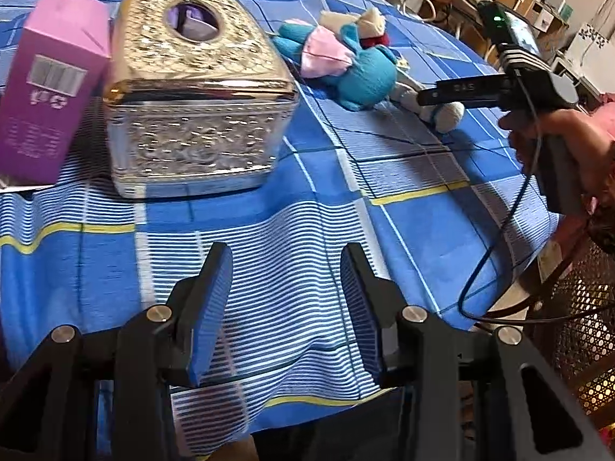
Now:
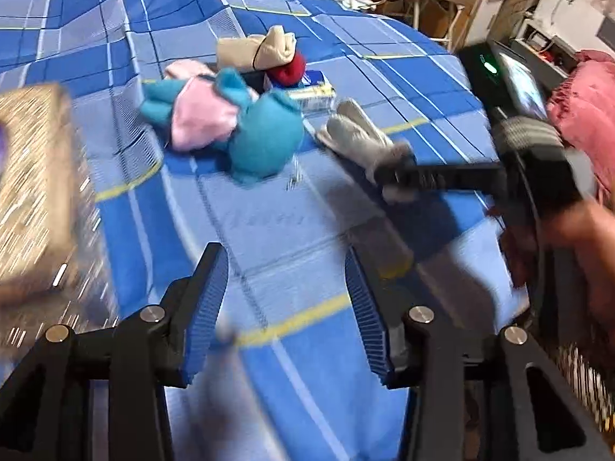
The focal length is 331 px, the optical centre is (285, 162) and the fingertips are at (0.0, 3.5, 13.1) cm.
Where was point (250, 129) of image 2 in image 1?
[364, 67]
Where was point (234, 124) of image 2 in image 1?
[350, 63]
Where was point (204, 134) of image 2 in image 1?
[326, 66]
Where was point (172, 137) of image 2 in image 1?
[301, 64]
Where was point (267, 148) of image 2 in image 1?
[373, 83]
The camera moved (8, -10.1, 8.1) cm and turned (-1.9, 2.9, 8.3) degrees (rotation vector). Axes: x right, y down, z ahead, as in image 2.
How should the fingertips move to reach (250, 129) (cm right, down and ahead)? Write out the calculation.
Same point in image 1: (364, 67)
Lens distortion: too large to triangulate
Estimated depth ≈ 26.8 cm
Right of the camera = (x - centre x) · depth / focal length = (250 - 285) · 26.8 / 331 = -2.8 cm
Down from the camera = (y - centre y) · depth / focal length = (129 - 162) · 26.8 / 331 = -2.7 cm
From the fingertips = (right, down, depth) - fingertips = (-2.8, -2.7, 26.8) - (0.0, 3.5, 13.1) = (-2.8, -6.2, 13.7) cm
If I closed now, would that point be between the fingertips? no
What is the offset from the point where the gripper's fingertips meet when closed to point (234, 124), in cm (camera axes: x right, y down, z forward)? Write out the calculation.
Same point in image 1: (350, 63)
Lens distortion: small
With the camera's turn undone = (350, 63) rotated by (1.9, -2.9, -8.3) degrees = (318, 45)
Disparity in x = 318 - 234 = 84 px
Pixels from centre = 318 - 285 = 33 px
Depth = (focal length · move right - pixels from centre · move ahead) / disparity = (331 · 8 - 33 · 8.1) / 84 = (2648 - 267.3) / 84 = 2380.7 / 84 = 28.3 cm
Right of the camera = (x - centre x) · depth / focal length = (234 - 285) · 28.3 / 331 = -4.4 cm
Down from the camera = (y - centre y) · depth / focal length = (124 - 162) · 28.3 / 331 = -3.2 cm
From the fingertips = (right, down, depth) - fingertips = (-4.4, -3.2, 28.3) - (0.0, 3.5, 13.1) = (-4.4, -6.7, 15.2) cm
If I closed now, would that point be between the fingertips? no
